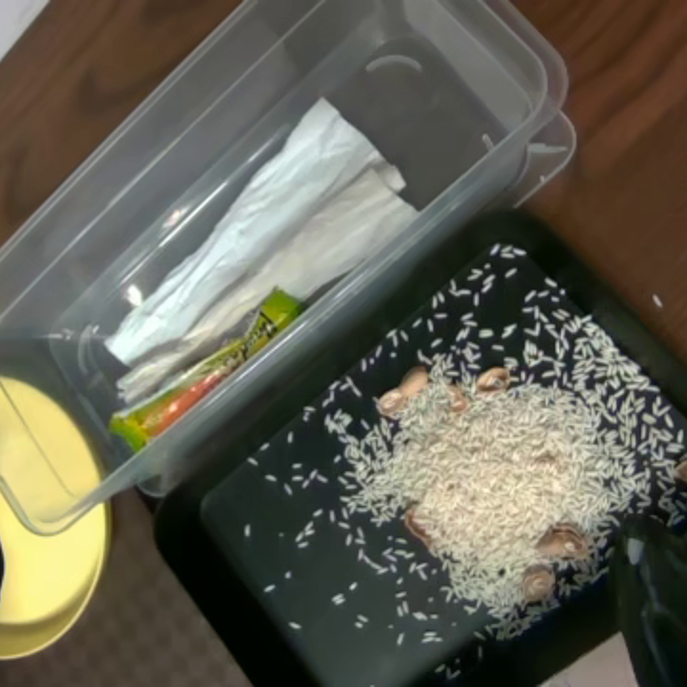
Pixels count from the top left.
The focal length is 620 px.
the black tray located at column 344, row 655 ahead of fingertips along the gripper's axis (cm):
17.5
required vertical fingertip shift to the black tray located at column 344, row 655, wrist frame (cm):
down by 23.9
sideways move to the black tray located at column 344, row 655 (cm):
right by 2.6
